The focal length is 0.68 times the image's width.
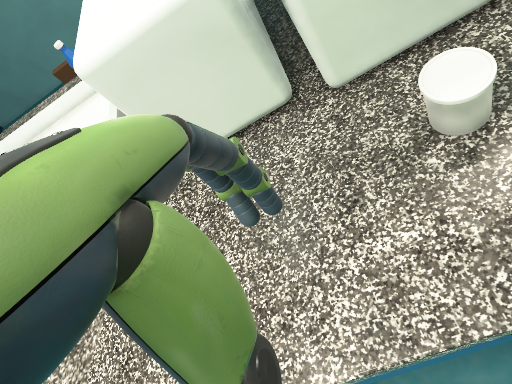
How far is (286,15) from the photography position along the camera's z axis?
98.9 centimetres

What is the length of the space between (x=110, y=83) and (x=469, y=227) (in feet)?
2.190

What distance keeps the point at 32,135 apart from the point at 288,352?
1408 millimetres

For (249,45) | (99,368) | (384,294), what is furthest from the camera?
(99,368)

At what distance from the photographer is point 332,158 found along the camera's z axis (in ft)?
2.294

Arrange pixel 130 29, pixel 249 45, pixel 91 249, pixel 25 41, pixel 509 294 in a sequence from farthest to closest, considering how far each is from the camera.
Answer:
pixel 25 41 → pixel 249 45 → pixel 130 29 → pixel 509 294 → pixel 91 249

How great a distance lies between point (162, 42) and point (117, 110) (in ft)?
1.799

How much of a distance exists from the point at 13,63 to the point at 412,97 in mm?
4485

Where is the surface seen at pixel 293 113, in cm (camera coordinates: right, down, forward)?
(8.5, -17.9, 80.6)

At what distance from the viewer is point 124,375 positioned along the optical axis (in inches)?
27.98

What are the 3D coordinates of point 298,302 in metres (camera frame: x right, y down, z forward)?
(0.072, 0.188, 0.602)

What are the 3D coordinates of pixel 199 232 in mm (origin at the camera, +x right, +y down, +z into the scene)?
(-14, 10, 90)

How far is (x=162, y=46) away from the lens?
64.2 centimetres

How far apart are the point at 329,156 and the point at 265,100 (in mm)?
202

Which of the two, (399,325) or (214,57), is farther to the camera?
(214,57)

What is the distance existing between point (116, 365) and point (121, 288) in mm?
782

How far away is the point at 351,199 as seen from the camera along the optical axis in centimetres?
63.9

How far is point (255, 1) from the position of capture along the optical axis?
1102mm

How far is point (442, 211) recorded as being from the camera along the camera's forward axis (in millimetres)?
554

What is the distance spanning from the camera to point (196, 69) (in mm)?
693

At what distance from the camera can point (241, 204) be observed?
22.2 centimetres

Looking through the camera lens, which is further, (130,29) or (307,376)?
(130,29)

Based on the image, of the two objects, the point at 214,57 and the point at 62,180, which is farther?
the point at 214,57
